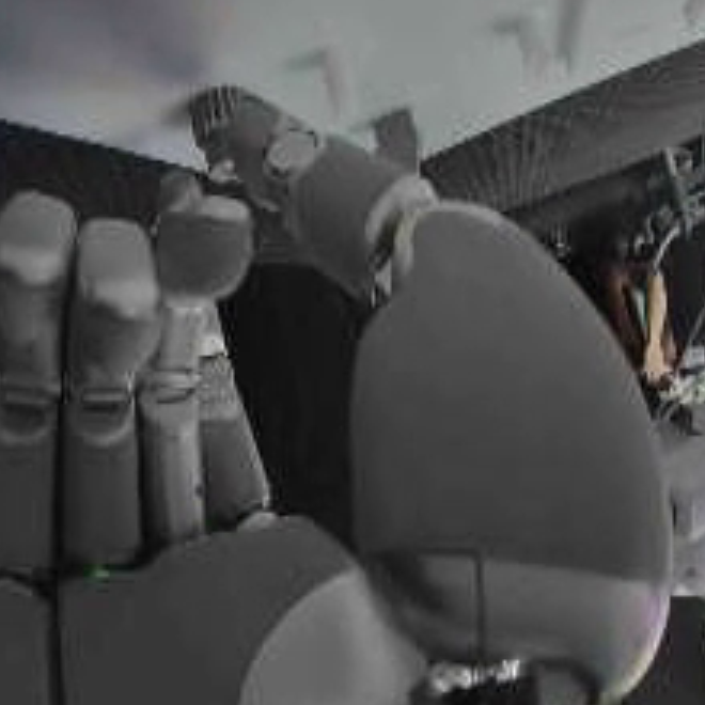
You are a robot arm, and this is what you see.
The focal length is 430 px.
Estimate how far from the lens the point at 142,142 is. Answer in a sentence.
It's 0.135 m away.
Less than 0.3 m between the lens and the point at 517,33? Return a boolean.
True
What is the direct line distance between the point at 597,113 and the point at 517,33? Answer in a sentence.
My estimate is 0.190 m.
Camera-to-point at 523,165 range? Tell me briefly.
Somewhere near 0.370 m.
